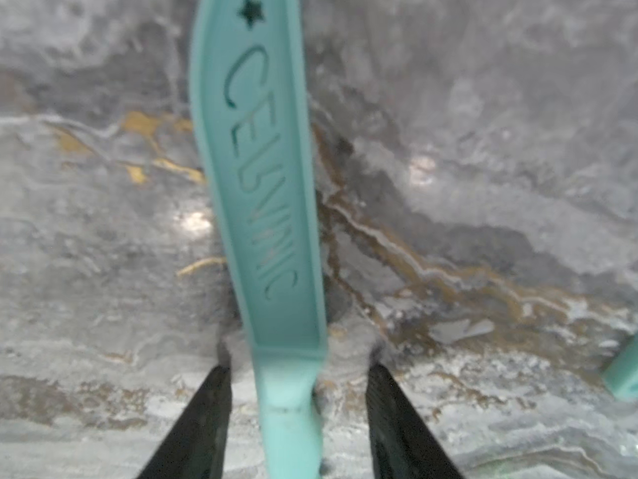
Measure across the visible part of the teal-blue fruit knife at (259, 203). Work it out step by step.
True span ~ 2.0 cm
Edge pixels: (215, 208), (315, 199)
Apparent span = sqrt((315 - 215)**2 + (208 - 199)**2) = 100 px
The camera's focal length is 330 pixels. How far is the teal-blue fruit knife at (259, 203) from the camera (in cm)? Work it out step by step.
Depth = focal length * true span / apparent span = 330 * 2.0 / 100 = 6.6 cm
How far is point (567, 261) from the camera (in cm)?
7.6
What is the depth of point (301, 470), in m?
0.10
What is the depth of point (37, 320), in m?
0.09
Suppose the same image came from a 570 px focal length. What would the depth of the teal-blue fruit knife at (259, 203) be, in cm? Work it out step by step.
Depth = focal length * true span / apparent span = 570 * 2.0 / 100 = 11.4 cm
